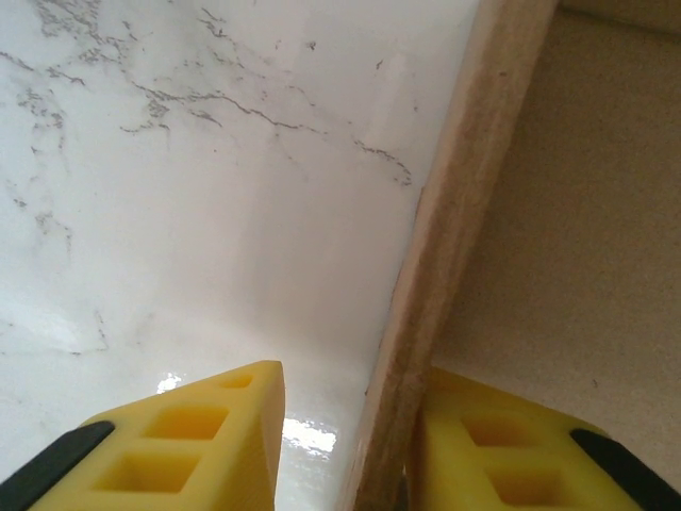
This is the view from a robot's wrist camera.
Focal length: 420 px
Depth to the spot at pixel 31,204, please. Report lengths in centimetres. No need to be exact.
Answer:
12 cm
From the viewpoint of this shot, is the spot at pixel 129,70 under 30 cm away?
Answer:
Yes
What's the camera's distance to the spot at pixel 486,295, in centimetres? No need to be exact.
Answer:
11 cm
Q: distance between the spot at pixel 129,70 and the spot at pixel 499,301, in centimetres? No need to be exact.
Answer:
12 cm
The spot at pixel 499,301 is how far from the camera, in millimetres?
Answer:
109 mm
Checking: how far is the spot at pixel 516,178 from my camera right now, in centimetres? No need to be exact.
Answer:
10 cm
